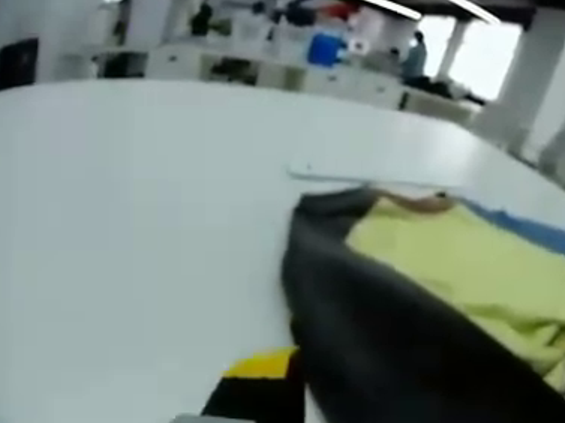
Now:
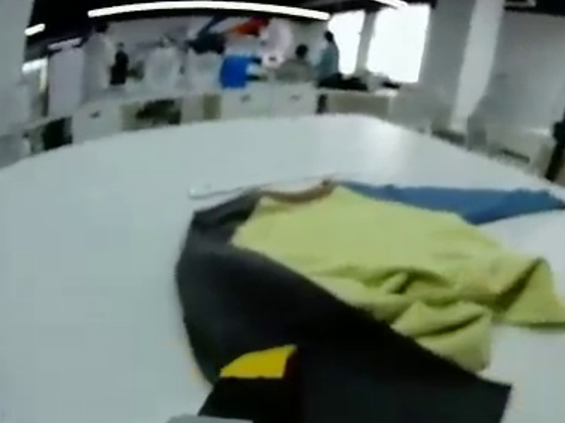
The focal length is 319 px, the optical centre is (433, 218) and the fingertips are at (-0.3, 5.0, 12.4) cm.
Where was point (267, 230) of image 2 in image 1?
[390, 238]
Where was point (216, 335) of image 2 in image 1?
[331, 351]
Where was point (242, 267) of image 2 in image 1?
[365, 277]
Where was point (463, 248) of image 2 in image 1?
out of view
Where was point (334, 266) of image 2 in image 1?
[479, 301]
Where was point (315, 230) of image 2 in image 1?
[443, 249]
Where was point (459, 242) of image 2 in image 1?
out of view
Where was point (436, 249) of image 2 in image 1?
out of view
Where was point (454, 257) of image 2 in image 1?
out of view
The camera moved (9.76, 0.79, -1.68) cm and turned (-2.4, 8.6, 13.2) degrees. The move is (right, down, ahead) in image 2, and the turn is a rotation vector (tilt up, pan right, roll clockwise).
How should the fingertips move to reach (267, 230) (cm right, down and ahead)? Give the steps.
Same point in image 1: (390, 238)
Lens distortion: too large to triangulate
Estimated depth ≈ 31.3 cm
Right of the camera ≈ -18.1 cm
Down from the camera ≈ 1.3 cm
Offset = (right, down, depth) − fingertips = (-18.1, 1.3, 31.3) − (-0.3, 5.0, 12.4) = (-17.8, -3.7, 18.9) cm
Between the fingers? no
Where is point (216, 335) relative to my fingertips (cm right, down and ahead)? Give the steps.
Same point in image 1: (331, 351)
Lens distortion: too large to triangulate
Estimated depth ≈ 16.8 cm
Right of the camera ≈ -14.7 cm
Down from the camera ≈ 7.9 cm
Offset = (right, down, depth) − fingertips = (-14.7, 7.9, 16.8) − (-0.3, 5.0, 12.4) = (-14.4, 2.9, 4.4) cm
Between the fingers? no
